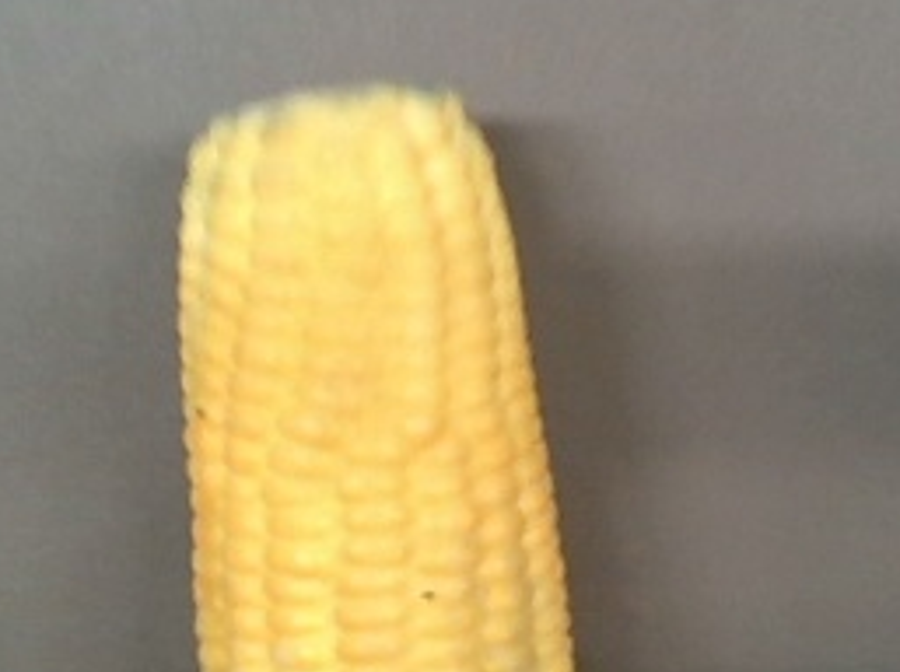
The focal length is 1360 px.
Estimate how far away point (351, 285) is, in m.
0.156
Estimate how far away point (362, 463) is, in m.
0.154
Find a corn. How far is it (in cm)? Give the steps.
Pixel: (372, 516)
Edge pixels: (201, 635), (564, 605)
Span in the image = sqrt((564 - 201)^2 + (635 - 605)^2) = 364 px
True span: about 4.4 cm
Depth = focal length * true span / span in the image = 1360 * 4.4 / 364 = 16.4 cm
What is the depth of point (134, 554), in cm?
20.0
